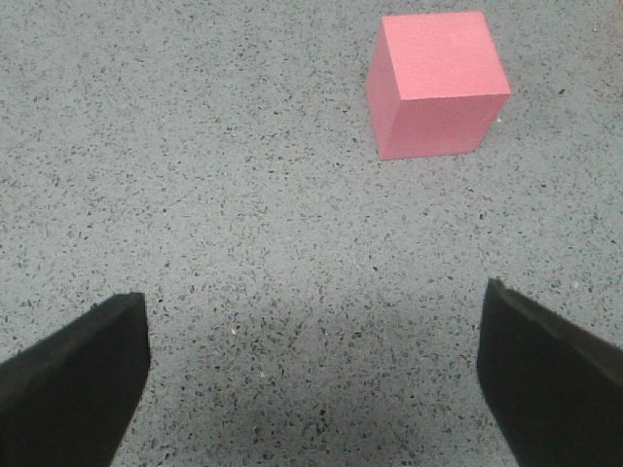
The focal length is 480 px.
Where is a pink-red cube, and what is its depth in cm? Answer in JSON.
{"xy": [438, 89], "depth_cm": 24.8}
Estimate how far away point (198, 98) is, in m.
0.308
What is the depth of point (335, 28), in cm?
34.0
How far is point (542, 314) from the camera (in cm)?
8.9
